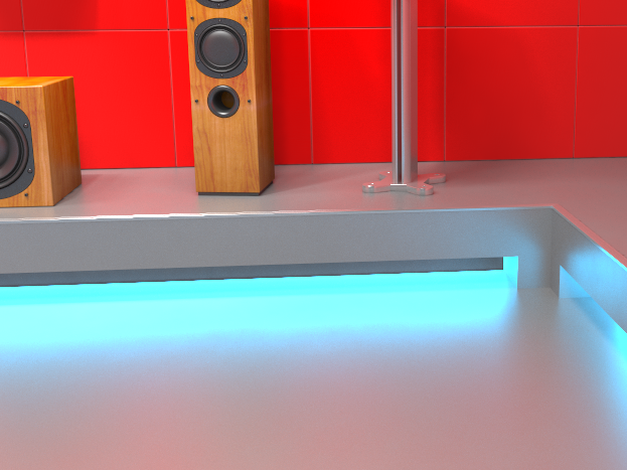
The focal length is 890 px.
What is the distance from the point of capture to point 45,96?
2681 millimetres

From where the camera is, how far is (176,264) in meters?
2.61

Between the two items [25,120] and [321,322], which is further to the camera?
[25,120]

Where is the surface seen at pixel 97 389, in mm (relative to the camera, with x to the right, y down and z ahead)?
(-479, 344, 2060)

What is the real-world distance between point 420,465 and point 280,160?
1.84 m

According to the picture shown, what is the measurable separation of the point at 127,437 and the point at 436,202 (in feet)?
3.98

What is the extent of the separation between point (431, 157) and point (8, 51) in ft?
5.12

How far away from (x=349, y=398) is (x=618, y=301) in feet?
2.18

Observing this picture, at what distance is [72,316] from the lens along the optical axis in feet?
8.34

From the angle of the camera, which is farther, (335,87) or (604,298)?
(335,87)

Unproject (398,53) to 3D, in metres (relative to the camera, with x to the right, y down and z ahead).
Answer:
(0.26, -0.57, 2.75)

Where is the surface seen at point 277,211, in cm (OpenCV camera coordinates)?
(-10, -7, 259)

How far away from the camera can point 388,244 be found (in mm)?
2602

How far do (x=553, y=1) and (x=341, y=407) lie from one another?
1.95 m

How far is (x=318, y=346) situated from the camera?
7.40 ft

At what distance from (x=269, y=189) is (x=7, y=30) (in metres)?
1.13

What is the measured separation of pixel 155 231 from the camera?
2587 mm

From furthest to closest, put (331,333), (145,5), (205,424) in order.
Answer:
1. (145,5)
2. (331,333)
3. (205,424)

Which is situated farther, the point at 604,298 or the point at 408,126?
the point at 408,126

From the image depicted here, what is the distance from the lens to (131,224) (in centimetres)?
258

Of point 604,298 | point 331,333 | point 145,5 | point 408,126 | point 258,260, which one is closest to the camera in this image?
point 604,298

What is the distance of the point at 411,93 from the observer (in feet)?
9.15

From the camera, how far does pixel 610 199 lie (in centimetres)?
264
